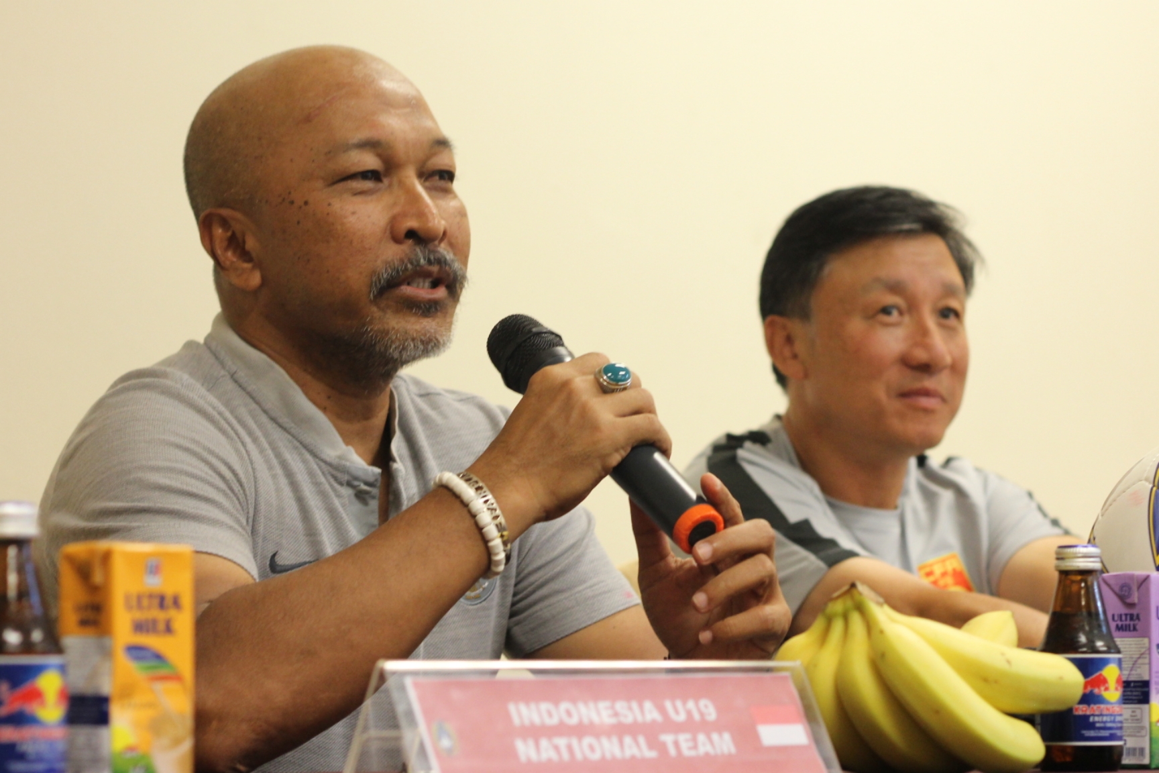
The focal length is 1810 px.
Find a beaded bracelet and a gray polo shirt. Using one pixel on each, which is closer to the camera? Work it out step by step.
Beaded bracelet: pixel (481, 516), depth: about 125.0 cm
Gray polo shirt: pixel (907, 535), depth: about 210.1 cm
Compare the depths: 125.0 < 210.1
Closer to the camera: beaded bracelet
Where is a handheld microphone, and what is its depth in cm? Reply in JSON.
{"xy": [635, 467], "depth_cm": 127.1}
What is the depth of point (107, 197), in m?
2.04
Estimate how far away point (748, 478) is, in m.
2.03
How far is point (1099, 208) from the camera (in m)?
2.74
